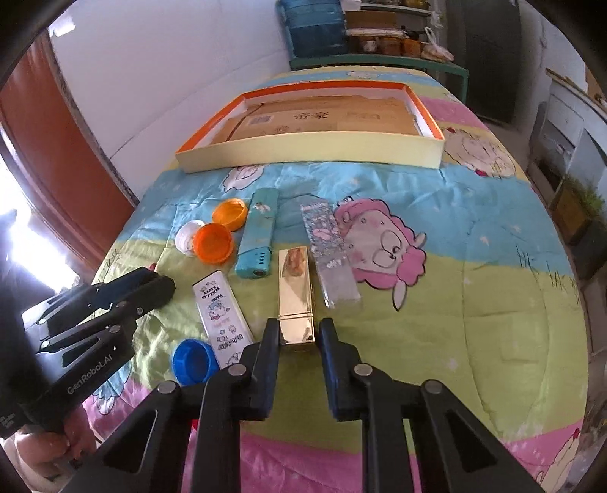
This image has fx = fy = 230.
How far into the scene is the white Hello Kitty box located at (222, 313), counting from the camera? 5 in.
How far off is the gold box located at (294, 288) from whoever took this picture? 5 in.
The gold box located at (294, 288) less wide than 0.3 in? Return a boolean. False
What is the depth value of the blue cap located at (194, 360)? 5 in.
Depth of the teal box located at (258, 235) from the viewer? 6 in.
